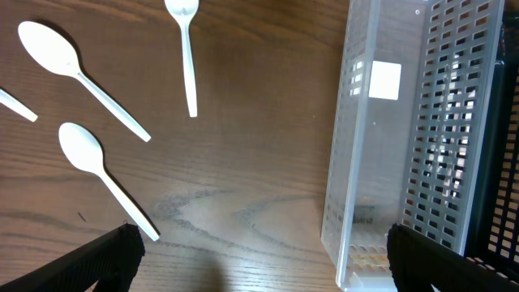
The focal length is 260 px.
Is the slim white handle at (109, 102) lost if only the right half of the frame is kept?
yes
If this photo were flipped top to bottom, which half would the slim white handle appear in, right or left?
left
